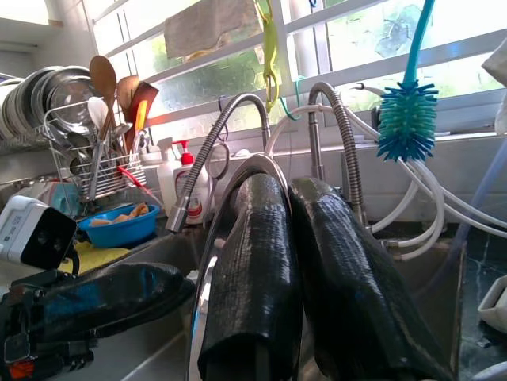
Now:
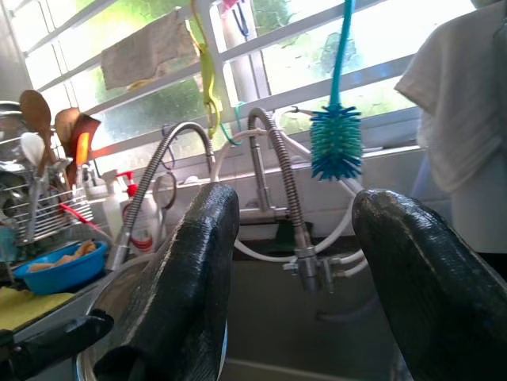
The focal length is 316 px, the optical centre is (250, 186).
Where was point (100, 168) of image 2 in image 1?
[153, 136]
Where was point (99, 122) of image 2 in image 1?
[157, 91]
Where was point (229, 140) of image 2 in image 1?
[287, 114]
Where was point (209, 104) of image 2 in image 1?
[269, 77]
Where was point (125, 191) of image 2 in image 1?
[178, 159]
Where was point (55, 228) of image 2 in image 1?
[112, 189]
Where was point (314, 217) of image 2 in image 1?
[367, 200]
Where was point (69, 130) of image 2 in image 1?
[130, 97]
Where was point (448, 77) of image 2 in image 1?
out of view
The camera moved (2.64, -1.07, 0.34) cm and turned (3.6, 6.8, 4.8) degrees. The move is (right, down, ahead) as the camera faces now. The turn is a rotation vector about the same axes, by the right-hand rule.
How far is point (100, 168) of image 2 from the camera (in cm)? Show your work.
Match in image 1: (153, 136)
Lens distortion: small
Without the rotation = (153, 136) rotated by (-3.6, -6.8, -4.8) degrees = (108, 165)
Shift in x = 108 − 100 = 8 px, too small to triangulate
Depth ≈ 87.8 cm
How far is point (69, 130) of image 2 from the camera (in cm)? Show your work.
Match in image 1: (130, 97)
Lens distortion: small
Without the rotation = (130, 97) rotated by (-3.6, -6.8, -4.8) degrees = (80, 126)
Shift in x = 80 − 69 = 11 px
Pixels from centre = 80 − 250 = -170 px
Depth = (focal length × move right − pixels from centre × move ahead) ÷ shift = (316 × 2.64 − (-170) × 0.34) ÷ 11 = (834.24 − (-57.8)) ÷ 11 = 892.04 ÷ 11 = 81.1 cm
